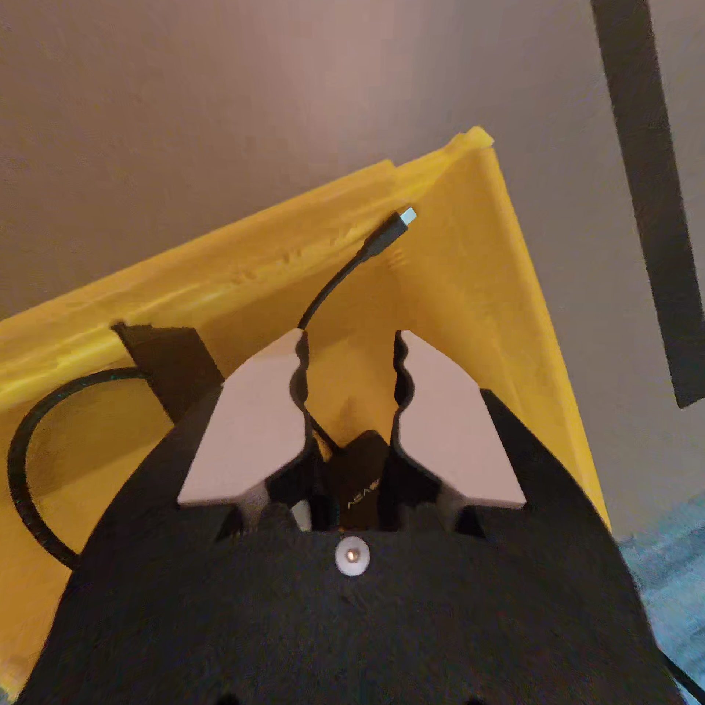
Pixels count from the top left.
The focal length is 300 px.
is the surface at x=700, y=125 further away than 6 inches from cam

Yes

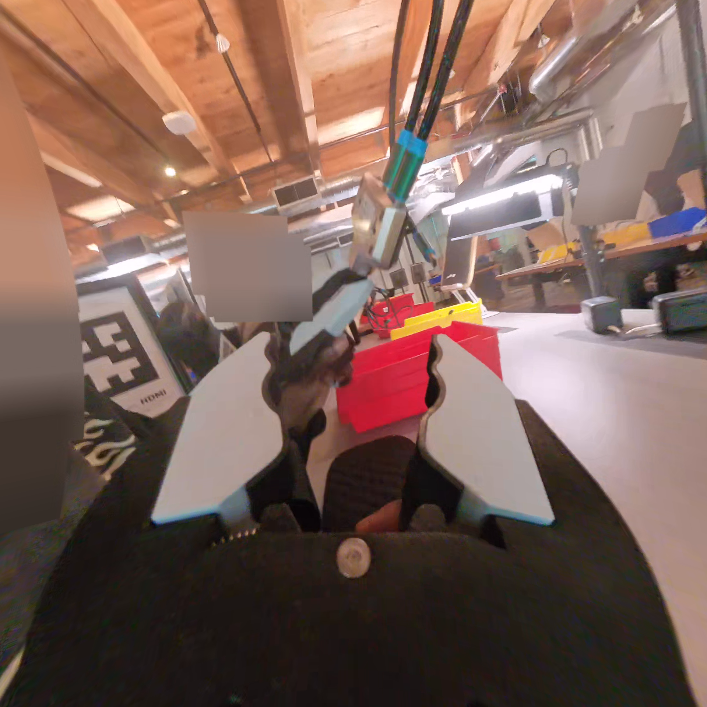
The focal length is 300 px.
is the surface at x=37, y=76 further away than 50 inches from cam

Yes

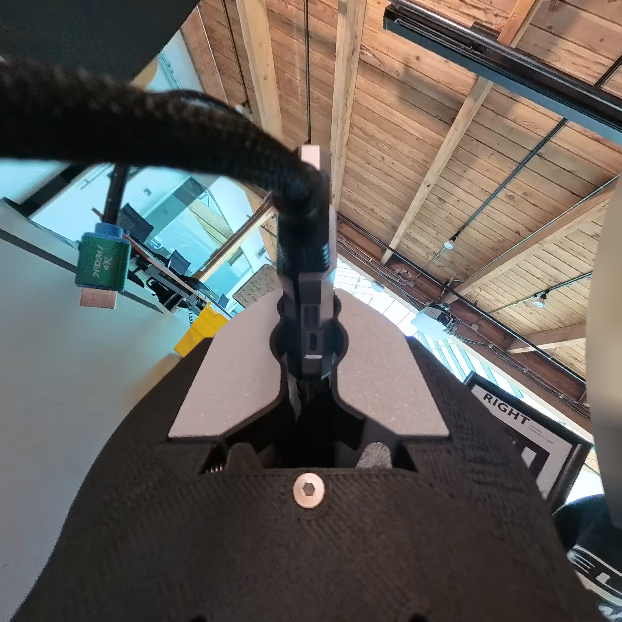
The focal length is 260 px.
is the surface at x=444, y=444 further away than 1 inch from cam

Yes

